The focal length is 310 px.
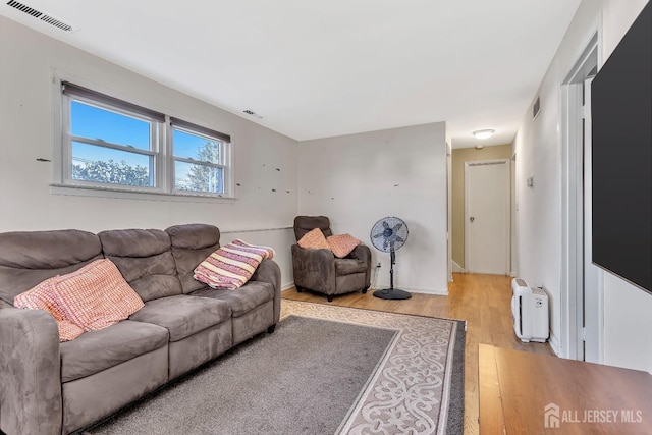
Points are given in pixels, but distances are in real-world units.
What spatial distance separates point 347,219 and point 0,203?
3769mm

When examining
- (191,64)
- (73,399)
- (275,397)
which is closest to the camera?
(73,399)

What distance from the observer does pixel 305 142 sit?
5.20 meters

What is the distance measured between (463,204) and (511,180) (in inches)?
34.8

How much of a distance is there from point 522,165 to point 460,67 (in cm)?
216

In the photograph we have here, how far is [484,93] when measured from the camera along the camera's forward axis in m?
3.20

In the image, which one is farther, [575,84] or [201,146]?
[201,146]

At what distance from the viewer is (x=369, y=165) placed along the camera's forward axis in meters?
4.72

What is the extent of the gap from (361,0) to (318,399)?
91.9 inches

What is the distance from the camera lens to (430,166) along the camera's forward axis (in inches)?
169

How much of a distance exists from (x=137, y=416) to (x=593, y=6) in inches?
129

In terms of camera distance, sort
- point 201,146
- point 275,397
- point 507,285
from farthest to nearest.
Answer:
point 507,285, point 201,146, point 275,397

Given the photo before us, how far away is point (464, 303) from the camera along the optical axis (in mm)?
3779

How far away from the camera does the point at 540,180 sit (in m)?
2.91

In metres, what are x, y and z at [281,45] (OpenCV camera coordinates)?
(-0.33, -1.27, 2.29)

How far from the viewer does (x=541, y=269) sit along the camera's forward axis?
2947mm

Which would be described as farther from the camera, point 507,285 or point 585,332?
point 507,285

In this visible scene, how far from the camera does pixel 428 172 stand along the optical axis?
430cm

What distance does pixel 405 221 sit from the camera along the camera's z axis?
14.6 ft

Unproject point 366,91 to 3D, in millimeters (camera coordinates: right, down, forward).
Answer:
(407, -1279, 3145)

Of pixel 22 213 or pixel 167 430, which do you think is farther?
pixel 22 213

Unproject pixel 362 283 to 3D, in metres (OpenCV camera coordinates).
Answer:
(0.49, 0.89, 4.20)

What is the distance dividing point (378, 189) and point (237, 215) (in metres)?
2.07
